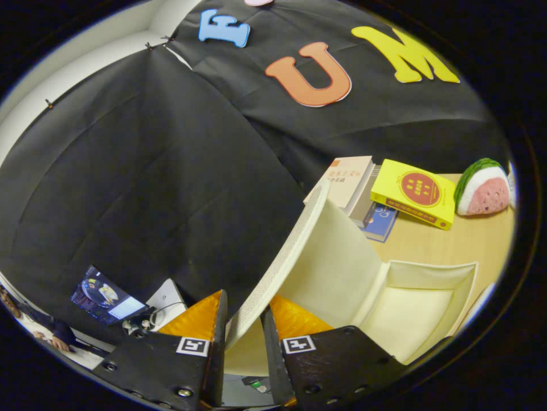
In this image, the depth of the screen at (104, 297) is roughly 0.376m.
In terms of distance to the camera, between the spot at (296, 218) and the spot at (355, 107) the larger belongs to the spot at (296, 218).
The distance from the camera to the spot at (145, 126) is 0.598m.
Along the camera's viewing axis, the spot at (218, 182) is 0.822m out.
The spot at (372, 112) appears at a camera distance of 0.540m.
